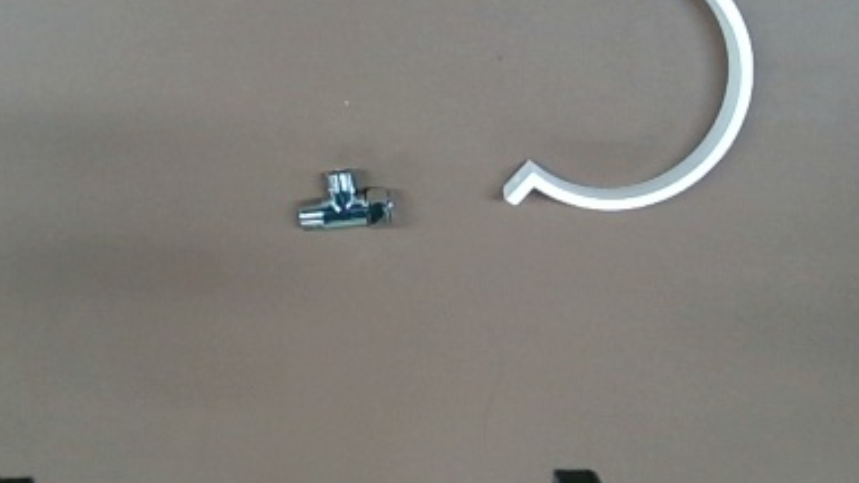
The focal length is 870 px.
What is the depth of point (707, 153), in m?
0.525
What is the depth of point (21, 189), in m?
0.584
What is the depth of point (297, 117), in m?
0.558
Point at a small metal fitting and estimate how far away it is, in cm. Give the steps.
Location: (349, 205)
Endpoints: (345, 169), (345, 228)
Span in the image = 228 − 169 = 59 px
Real span ≈ 3.7 cm
Depth = focal length × real span ÷ span in the image = 870 × 3.7 ÷ 59 = 54.6 cm
